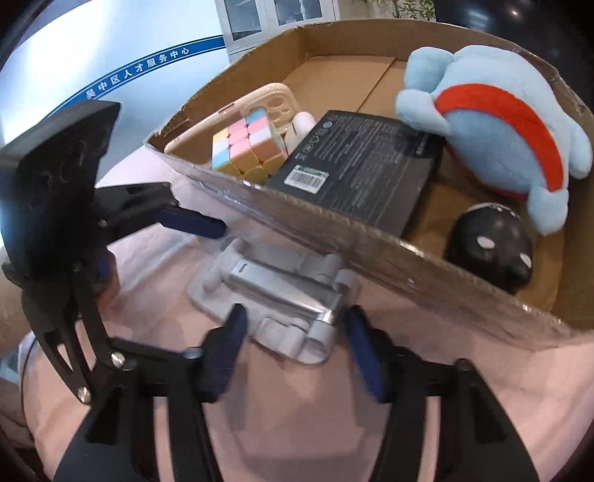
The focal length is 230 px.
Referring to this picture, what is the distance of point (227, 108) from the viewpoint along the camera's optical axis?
17.6 centimetres

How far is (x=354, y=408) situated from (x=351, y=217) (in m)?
0.102

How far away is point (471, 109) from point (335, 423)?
0.193 m

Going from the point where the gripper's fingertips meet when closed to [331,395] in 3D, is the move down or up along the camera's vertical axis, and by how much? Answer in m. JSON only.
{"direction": "down", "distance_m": 0.044}

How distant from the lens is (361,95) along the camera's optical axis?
0.236 m

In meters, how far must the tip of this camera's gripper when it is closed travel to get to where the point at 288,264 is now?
0.024

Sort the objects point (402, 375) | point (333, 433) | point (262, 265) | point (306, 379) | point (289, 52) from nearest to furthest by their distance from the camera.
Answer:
point (402, 375), point (333, 433), point (306, 379), point (262, 265), point (289, 52)

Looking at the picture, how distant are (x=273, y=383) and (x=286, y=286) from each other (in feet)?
0.183

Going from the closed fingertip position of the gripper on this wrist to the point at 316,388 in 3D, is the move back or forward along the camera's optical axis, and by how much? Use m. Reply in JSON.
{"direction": "back", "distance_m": 0.027}

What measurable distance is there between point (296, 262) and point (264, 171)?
0.081 meters

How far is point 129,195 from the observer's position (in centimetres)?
12.9

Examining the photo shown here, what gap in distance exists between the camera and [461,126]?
0.102m

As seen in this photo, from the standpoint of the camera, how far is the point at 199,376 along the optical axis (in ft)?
0.206

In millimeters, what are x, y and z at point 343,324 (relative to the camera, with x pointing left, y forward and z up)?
(-25, 115, -45)

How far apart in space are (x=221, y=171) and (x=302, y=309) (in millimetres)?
117

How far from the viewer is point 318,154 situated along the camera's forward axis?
0.494 feet

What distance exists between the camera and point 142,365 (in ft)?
0.206

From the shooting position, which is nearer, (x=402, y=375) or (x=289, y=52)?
(x=402, y=375)

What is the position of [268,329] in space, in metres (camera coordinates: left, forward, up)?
(0.015, 0.110, -0.046)

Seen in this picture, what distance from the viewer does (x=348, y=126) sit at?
0.155 meters

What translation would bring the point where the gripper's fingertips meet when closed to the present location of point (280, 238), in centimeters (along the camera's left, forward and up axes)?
(1.4, 4.3, 3.8)

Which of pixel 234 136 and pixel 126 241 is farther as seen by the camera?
pixel 126 241

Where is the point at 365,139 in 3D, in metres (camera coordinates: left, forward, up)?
(-0.047, 0.142, 0.070)

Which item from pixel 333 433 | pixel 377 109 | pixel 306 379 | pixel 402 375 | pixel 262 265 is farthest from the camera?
pixel 377 109

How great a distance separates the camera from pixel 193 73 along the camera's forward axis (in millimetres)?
1039

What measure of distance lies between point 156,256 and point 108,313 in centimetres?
7.8

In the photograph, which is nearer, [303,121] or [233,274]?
[233,274]
